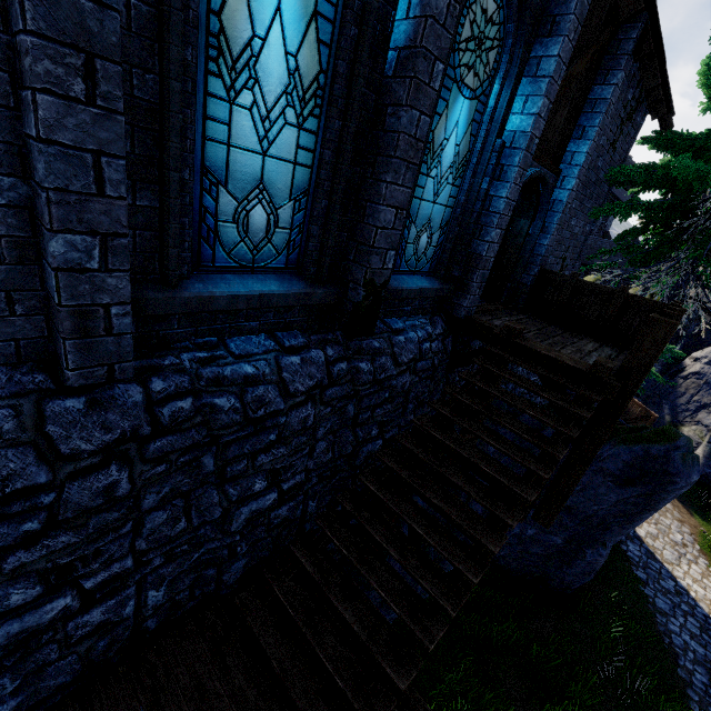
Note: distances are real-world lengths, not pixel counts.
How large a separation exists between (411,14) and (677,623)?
16.9 metres

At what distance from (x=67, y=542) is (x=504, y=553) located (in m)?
10.6

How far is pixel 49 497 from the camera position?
8.52ft

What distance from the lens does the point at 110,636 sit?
3.38 m

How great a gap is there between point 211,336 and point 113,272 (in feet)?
4.29

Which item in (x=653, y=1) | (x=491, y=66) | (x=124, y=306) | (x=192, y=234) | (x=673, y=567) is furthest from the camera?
(x=673, y=567)

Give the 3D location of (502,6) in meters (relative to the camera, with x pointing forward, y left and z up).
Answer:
(4.66, -1.93, 4.58)

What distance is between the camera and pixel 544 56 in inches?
208

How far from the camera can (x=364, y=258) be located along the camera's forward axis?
4.37 metres

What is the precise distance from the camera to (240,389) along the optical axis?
145 inches

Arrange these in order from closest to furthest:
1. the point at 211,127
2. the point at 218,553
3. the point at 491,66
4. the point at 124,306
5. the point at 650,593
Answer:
the point at 124,306
the point at 211,127
the point at 218,553
the point at 491,66
the point at 650,593

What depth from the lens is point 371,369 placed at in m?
5.02

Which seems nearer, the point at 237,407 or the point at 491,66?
the point at 237,407

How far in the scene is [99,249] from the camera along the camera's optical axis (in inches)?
93.4

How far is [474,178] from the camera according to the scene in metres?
5.79

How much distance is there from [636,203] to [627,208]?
1.06 feet

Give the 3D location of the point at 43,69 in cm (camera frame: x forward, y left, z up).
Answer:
(187, 164, 150)

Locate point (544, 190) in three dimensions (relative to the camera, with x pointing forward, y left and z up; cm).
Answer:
(754, -402, 350)

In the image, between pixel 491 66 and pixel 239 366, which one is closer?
pixel 239 366

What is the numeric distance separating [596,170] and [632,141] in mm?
2504

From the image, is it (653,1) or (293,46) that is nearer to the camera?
(293,46)

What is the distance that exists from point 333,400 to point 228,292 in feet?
6.59

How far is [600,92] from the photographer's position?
7219 mm
